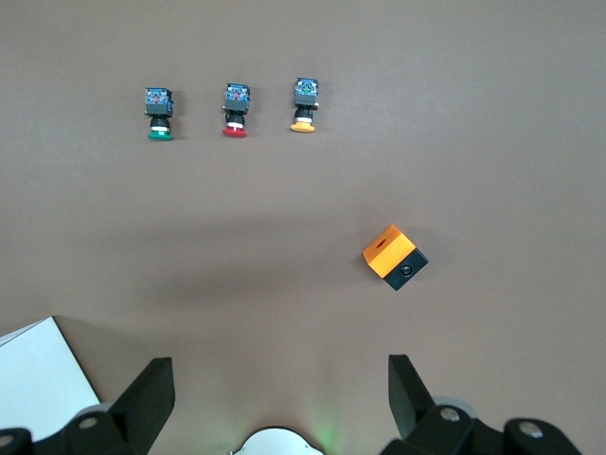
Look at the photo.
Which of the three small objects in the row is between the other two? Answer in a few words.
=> The one with the red base
In the direction the gripper is pointing, how far off is the orange box at (393, 258)?
=> About 0.403 m along the axis.
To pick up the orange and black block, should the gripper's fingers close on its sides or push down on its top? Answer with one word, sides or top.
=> Sides
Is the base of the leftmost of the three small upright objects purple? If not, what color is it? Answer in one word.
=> Green
Horizontal alignment with the orange box at (393, 258) requires moving which way, left or right?
=> Right for the orange box at (393, 258).
